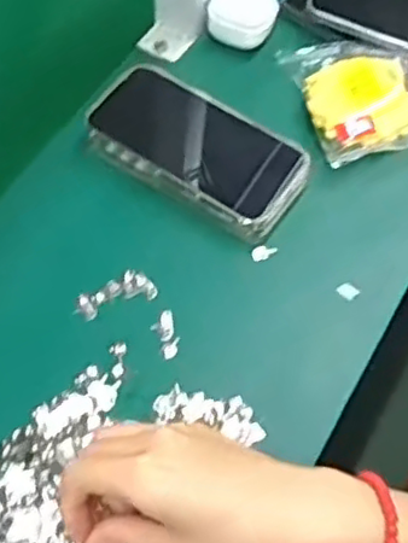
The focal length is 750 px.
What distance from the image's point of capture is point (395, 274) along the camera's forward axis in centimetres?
54.7

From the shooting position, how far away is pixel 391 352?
1.341m

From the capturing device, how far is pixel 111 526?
39.1 centimetres

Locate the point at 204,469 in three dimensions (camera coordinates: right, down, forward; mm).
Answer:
(0, 98, 369)

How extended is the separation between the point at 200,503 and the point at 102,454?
57 millimetres

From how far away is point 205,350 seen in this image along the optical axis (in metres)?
0.540

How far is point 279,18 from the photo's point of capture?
25.90 inches

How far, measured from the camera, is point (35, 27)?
90.6 cm

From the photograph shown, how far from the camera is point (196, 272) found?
565 millimetres

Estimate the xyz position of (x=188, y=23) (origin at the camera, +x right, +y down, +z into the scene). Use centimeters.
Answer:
(-1.3, -21.0, 63.1)

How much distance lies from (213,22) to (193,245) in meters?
0.210

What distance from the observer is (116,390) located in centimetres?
48.4

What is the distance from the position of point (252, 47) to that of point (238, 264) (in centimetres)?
20.4

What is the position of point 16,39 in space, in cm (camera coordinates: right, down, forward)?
(-22.8, -28.2, 89.6)

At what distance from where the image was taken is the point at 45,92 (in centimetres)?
94.2

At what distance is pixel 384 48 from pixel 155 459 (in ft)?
1.369

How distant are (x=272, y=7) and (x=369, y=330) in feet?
0.970

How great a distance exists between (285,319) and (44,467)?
201 mm
